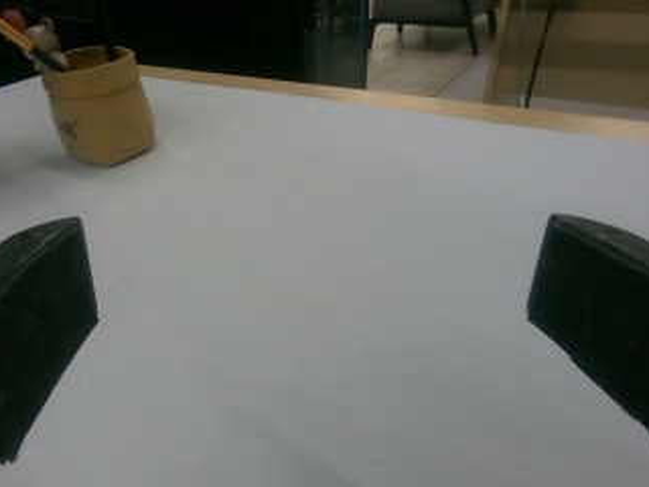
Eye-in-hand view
Is the tan cup narrow enough to go between the gripper's fingers at their full opening of 10 cm? Reply YES or NO.
YES

the move from the tan cup at pixel (96, 94) to the paintbrush at pixel (19, 37) in camera left/right, up/down, forward/back? No need to be exact.
4 cm to the left, 3 cm up, 3 cm back

